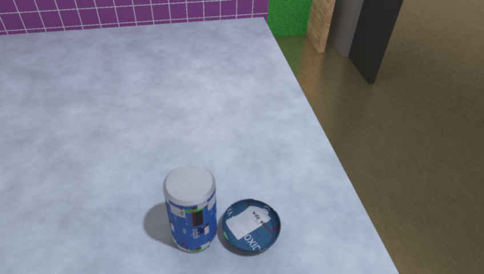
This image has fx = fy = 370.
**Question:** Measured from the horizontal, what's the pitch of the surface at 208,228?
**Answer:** 90 degrees.

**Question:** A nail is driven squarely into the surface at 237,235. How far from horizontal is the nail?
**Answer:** 90 degrees.

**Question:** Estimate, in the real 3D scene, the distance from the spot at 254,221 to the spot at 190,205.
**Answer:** 5.9 inches.

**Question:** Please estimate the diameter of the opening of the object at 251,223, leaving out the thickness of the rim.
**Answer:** 3.3 inches.

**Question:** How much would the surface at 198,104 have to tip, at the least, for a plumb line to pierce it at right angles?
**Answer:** 0 degrees.

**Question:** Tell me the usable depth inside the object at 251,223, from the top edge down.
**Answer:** 0.7 inches.

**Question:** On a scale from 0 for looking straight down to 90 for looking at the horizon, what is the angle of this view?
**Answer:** 45 degrees.

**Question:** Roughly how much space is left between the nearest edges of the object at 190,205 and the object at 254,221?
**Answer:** 0.3 inches.

